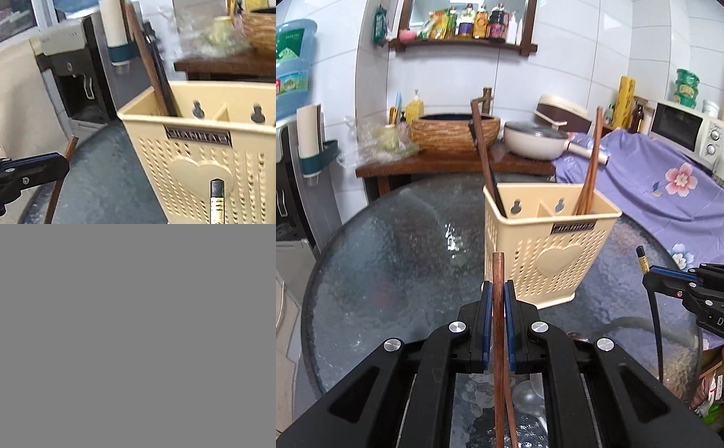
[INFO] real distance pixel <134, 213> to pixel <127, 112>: 16.6 centimeters
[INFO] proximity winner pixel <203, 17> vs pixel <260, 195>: pixel <260, 195>
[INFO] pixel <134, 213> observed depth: 33.8 centimeters
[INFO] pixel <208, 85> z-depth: 24.1 centimeters
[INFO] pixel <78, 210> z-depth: 38.0 centimeters
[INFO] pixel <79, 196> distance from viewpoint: 40.8 centimeters
